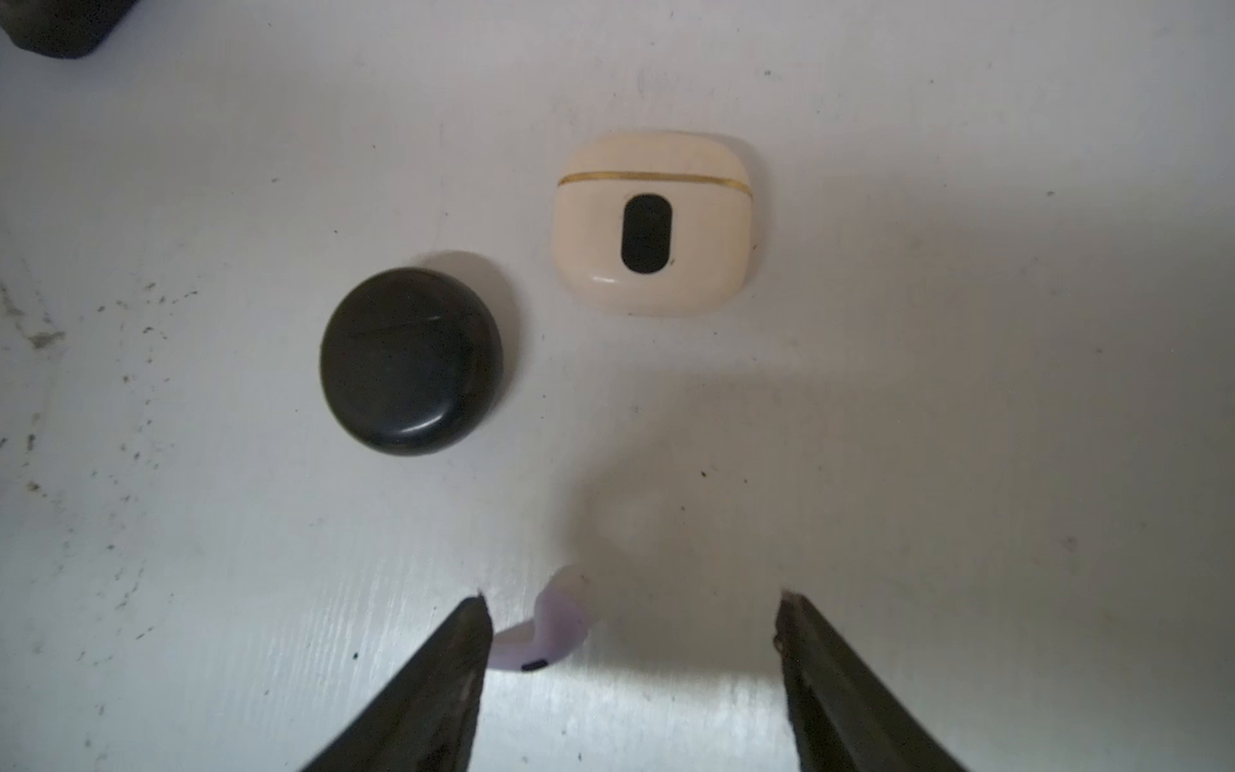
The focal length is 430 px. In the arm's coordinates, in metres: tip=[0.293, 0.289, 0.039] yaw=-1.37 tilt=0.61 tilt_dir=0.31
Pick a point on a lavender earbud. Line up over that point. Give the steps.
Lavender earbud: pixel (525, 652)
Going straight down, the gripper lands at: (635, 579)
Error right in the image: about -0.031 m
Error up in the image: about -0.018 m
Image right, in the arm's axes = (cos(yaw), sin(yaw)) = (cos(-1.37), sin(-1.37)) = (0.199, -0.980)
Image up, in the arm's axes = (-sin(yaw), cos(yaw)) = (0.980, 0.199)
Move = error right * image right + error up * image up = -0.031 * (0.199, -0.980) + (-0.018) * (0.980, 0.199) = (-0.024, 0.027) m
Goal = tip + move = (0.293, 0.289) + (-0.024, 0.027) = (0.269, 0.316) m
Length of the move = sqrt((-0.024)^2 + 0.027^2) = 0.036 m
Already lined up (within 0.02 m)? 0.036 >= 0.02, so no
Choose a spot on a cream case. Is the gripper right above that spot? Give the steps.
Cream case: pixel (653, 194)
Going straight down, the gripper lands at: (635, 579)
Error right in the image: about 0.006 m
Error up in the image: about 0.094 m
Image right, in the arm's axes = (cos(yaw), sin(yaw)) = (cos(-1.37), sin(-1.37)) = (0.199, -0.980)
Image up, in the arm's axes = (-sin(yaw), cos(yaw)) = (0.980, 0.199)
Move = error right * image right + error up * image up = 0.006 * (0.199, -0.980) + 0.094 * (0.980, 0.199) = (0.093, 0.013) m
Goal = tip + move = (0.293, 0.289) + (0.093, 0.013) = (0.386, 0.302) m
Length of the move = sqrt(0.093^2 + 0.013^2) = 0.094 m
Lined up (within 0.02 m)? 0.094 >= 0.02, so no
